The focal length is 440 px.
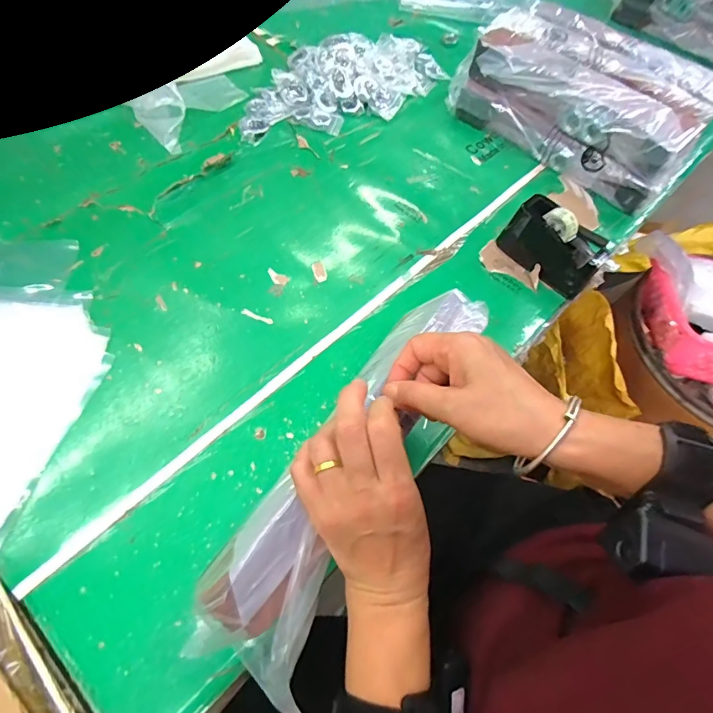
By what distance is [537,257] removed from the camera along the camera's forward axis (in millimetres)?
520

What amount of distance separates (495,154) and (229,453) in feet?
1.754

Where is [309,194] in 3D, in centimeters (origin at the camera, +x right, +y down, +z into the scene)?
(-6.0, -20.4, 55.4)

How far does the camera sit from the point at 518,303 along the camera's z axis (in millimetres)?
509

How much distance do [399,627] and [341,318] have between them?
0.287 m

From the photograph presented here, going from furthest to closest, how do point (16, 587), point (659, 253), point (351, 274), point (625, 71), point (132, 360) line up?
point (659, 253), point (625, 71), point (351, 274), point (132, 360), point (16, 587)

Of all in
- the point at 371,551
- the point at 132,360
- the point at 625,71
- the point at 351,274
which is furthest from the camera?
the point at 625,71

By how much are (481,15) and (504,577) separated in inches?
35.57

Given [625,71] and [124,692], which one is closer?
[124,692]

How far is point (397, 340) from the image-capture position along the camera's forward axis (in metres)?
0.417

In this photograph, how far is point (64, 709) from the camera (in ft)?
0.981

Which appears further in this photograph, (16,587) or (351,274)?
(351,274)

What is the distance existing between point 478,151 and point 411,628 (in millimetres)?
585

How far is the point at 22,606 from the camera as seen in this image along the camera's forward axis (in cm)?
32.7

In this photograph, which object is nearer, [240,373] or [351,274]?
[240,373]

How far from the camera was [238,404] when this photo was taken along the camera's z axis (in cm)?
41.8

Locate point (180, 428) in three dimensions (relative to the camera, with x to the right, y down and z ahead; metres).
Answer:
(-0.160, 0.066, 0.401)

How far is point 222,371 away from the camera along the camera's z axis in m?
0.429

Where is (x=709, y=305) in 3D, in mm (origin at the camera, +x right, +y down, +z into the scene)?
(556, -81, 692)

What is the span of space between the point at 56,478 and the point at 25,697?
14.9 cm

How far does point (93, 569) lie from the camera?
1.118ft

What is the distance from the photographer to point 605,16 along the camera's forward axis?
33.04 inches

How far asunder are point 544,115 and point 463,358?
1.550 ft
